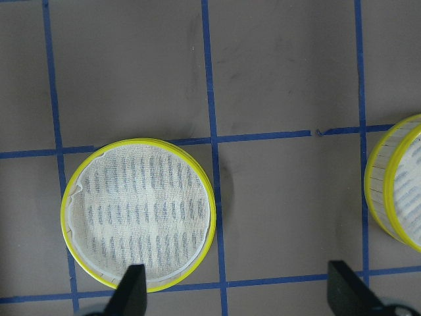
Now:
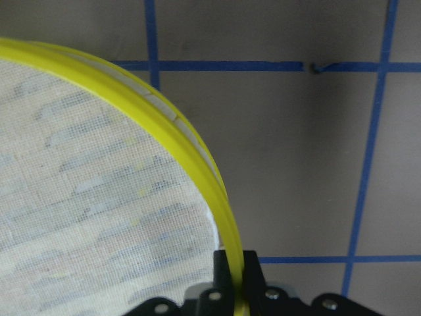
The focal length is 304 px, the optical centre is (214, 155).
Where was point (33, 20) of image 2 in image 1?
[139, 118]
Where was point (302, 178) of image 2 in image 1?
[320, 209]
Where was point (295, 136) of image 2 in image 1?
[311, 179]
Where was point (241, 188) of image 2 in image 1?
[277, 220]
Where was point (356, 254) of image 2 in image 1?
[369, 268]
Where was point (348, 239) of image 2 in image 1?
[362, 256]
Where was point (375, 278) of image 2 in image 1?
[389, 288]
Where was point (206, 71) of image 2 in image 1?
[247, 140]
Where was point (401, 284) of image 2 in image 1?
[411, 292]
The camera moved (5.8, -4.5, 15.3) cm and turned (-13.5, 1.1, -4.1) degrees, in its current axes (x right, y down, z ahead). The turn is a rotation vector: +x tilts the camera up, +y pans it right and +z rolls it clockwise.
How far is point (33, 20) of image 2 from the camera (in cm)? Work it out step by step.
Same point in image 1: (139, 118)
Lens distortion: small
Without the rotation = (139, 118) rotated by (13.5, -1.1, 4.1) degrees = (134, 35)
Parallax in x = 134 - 33 = 101 px
Pixels from centre = 134 - 214 = -80 px
Depth = (focal length * move right - pixels from centre * move ahead) / parallax = (304 * 5.8 - (-80) * 15.3) / 101 = (1763.2 - (-1224)) / 101 = 2987.2 / 101 = 29.6 cm
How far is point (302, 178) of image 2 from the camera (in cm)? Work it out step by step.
Same point in image 1: (320, 209)
Lens distortion: small
Without the rotation = (320, 209) rotated by (13.5, -1.1, 4.1) degrees = (310, 144)
Parallax in y = 144 - 178 = -34 px
Pixels from centre = 144 - 155 = -11 px
Depth = (focal length * move down - pixels from centre * move ahead) / parallax = (304 * (-4.5) - (-11) * 15.3) / (-34) = (-1368 - (-168.3)) / (-34) = -1199.7 / (-34) = 35.3 cm
